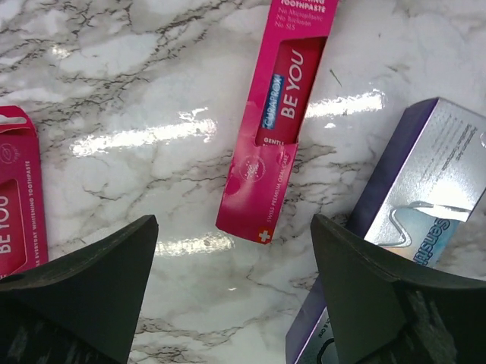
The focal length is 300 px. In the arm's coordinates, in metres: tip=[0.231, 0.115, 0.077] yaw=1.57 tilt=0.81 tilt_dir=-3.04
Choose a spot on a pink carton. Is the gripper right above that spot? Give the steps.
Pink carton: pixel (298, 29)
Where the gripper would land: (240, 213)
Error right in the image ≈ 0.034 m
Error up in the image ≈ 0.105 m
Image right, in the arm's axes = (cos(yaw), sin(yaw)) = (cos(1.57), sin(1.57)) = (0.001, 1.000)
Image up, in the arm's axes = (-sin(yaw), cos(yaw)) = (-1.000, 0.001)
Move = error right × image right + error up × image up = 0.034 × (0.001, 1.000) + 0.105 × (-1.000, 0.001) = (-0.105, 0.034) m
Goal = tip + move = (0.231, 0.115) + (-0.105, 0.034) = (0.126, 0.149) m
Distance to move = √((-0.105)² + 0.034²) = 0.110 m
Lined up (within 0.02 m)? 0.110 ≥ 0.02, so no
